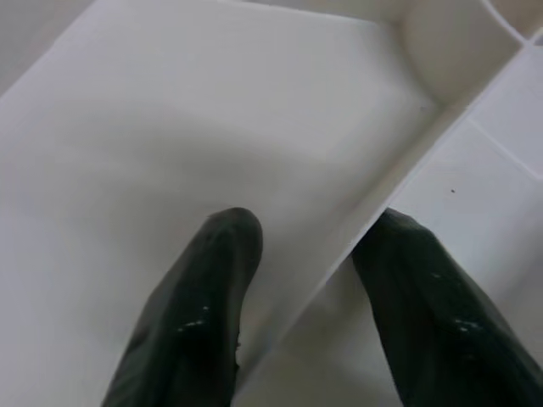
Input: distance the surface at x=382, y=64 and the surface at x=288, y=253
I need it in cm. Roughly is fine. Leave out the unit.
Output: 8
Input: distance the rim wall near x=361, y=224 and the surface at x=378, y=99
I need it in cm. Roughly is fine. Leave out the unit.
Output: 5
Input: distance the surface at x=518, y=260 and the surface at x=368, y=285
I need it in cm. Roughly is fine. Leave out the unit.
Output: 5
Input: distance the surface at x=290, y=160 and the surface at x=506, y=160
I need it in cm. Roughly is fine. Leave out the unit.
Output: 7
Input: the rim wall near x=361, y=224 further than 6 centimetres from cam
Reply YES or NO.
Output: YES
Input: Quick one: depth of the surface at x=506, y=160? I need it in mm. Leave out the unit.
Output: 109
